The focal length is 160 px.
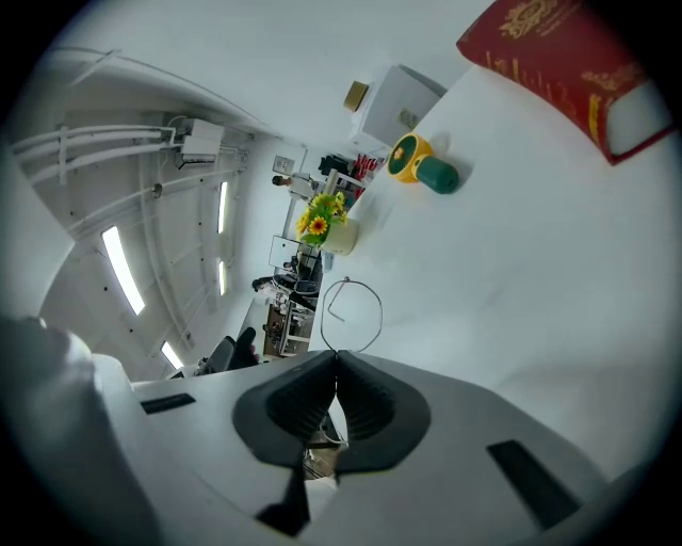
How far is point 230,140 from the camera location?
2.774m

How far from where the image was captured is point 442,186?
0.156 meters

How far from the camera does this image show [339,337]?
14.66 inches

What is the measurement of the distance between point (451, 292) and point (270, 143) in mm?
5498

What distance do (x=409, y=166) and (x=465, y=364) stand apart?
25.2cm

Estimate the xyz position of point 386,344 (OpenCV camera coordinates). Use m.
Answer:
(0.070, 0.106, 0.213)

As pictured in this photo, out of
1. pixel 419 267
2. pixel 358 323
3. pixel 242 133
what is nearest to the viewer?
pixel 419 267

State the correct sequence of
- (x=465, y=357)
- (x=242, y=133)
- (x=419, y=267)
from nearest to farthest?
(x=465, y=357) < (x=419, y=267) < (x=242, y=133)

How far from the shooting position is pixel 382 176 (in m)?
0.379

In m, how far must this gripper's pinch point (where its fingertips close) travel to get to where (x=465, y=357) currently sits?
0.120

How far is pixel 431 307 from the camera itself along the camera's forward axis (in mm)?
162

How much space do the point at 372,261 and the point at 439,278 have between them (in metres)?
0.172

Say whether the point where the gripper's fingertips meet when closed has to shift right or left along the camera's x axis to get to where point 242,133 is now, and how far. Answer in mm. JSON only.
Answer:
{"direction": "left", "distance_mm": 2486}

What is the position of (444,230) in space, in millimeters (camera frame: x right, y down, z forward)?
(126, -47, 165)

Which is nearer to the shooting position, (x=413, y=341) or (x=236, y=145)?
(x=413, y=341)

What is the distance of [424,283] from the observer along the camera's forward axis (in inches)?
7.11

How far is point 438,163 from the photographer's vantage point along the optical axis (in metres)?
0.153

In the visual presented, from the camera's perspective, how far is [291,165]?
13.382 ft

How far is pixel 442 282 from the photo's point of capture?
0.155 metres

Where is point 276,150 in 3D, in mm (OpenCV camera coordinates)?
(-1737, -3435, 3819)

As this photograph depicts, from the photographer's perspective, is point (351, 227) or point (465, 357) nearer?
point (465, 357)

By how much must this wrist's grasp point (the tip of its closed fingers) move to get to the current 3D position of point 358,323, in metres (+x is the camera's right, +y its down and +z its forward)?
(0.049, 0.052, 0.202)

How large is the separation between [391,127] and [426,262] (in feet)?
1.763

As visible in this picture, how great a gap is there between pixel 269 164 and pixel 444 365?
17.603ft

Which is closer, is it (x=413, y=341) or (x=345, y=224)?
(x=413, y=341)

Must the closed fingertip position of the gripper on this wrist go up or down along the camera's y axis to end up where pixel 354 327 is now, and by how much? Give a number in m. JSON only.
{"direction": "down", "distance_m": 0.066}

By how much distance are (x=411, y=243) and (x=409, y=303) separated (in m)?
0.086
